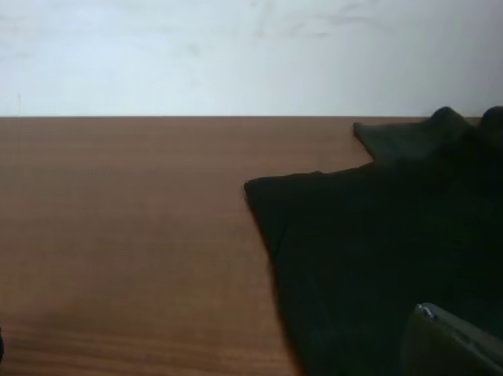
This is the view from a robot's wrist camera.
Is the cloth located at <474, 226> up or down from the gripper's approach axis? down
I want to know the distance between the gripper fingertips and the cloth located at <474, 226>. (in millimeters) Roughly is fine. 375 mm
